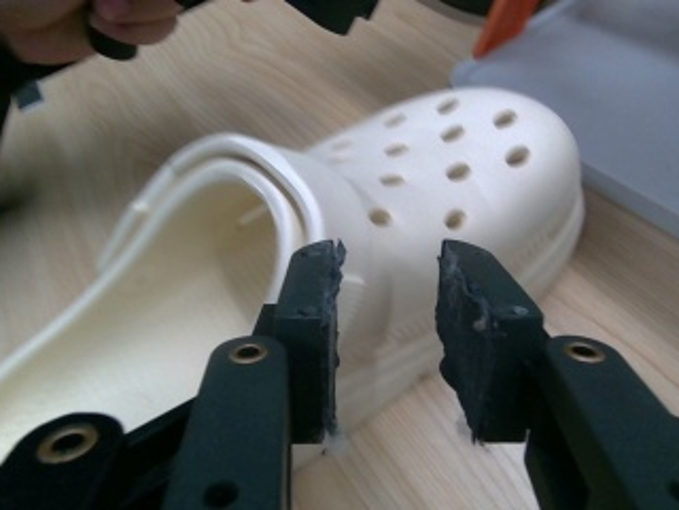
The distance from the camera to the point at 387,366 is 16.9 centimeters.
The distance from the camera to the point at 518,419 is 7.6 centimeters.
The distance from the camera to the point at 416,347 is 17.1 centimeters.
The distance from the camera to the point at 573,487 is 6.1 centimeters.
